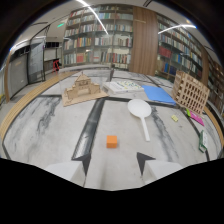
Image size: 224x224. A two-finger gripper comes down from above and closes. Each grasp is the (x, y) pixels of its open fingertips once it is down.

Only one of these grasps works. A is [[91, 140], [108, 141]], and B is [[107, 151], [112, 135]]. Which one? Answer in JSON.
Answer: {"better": "B", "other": "finger_hits_object"}

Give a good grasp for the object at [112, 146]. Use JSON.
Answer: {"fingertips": [[102, 143], [119, 143]]}

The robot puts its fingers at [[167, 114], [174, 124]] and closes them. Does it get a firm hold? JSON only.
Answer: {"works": false, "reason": "misses"}

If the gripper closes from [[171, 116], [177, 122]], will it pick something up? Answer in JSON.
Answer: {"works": true}

